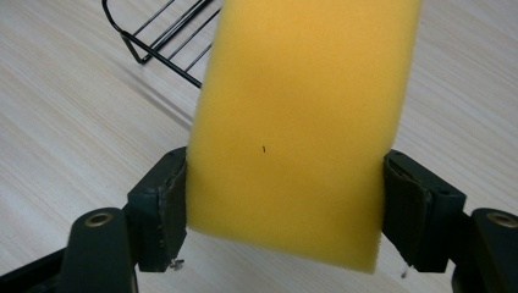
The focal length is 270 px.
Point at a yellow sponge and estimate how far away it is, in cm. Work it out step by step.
Pixel: (301, 100)
Edges: (199, 102), (393, 136)
Size in the image = √((393 − 199)² + (136 − 102)²) = 197 px
Actual size ≈ 6.7 cm
Distance from the camera = focal length × actual size / size in the image = 270 × 6.7 / 197 = 9.2 cm
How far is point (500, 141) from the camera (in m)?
0.244
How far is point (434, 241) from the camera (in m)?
0.069
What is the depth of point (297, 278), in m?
0.193
